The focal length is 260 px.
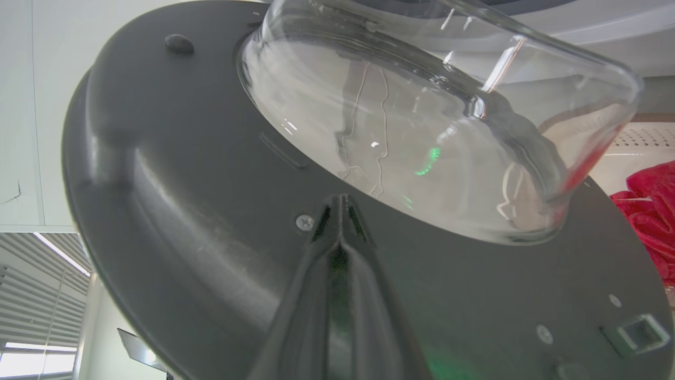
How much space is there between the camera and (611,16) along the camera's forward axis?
0.26m

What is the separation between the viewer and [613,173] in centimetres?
43.9
